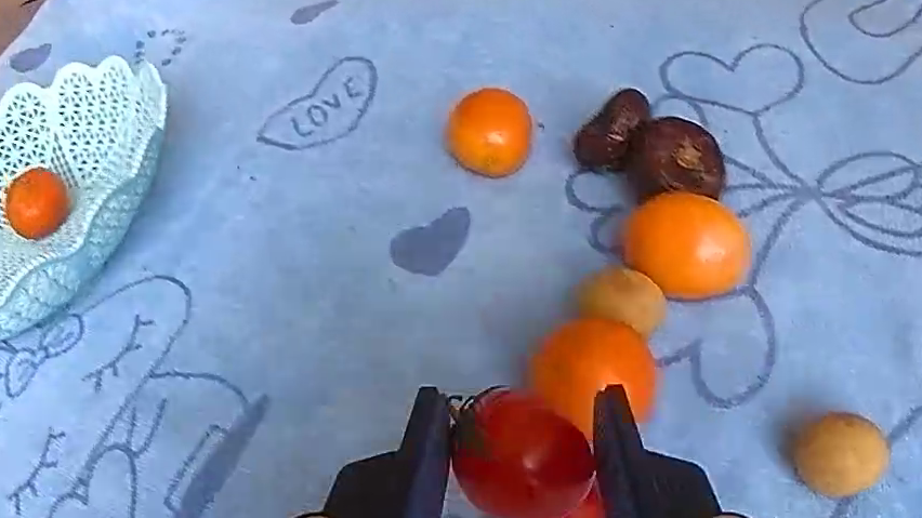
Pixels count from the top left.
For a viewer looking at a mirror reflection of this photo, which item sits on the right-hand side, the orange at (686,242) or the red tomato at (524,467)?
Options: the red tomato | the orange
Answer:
the red tomato
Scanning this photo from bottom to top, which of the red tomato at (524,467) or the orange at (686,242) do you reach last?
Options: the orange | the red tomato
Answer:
the orange
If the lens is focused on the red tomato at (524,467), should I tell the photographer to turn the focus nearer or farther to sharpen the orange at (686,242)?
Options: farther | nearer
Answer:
farther
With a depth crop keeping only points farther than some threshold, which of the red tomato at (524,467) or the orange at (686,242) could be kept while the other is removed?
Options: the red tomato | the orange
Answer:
the orange
